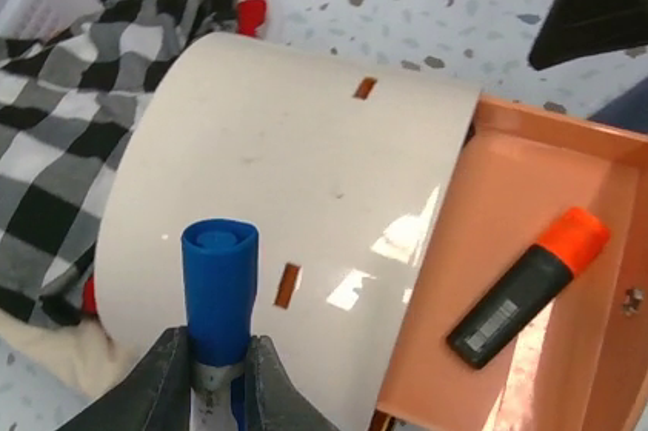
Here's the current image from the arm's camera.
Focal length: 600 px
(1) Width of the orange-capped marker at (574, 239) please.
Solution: ~1.0 in
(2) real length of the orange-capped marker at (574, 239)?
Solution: ~4.1 in
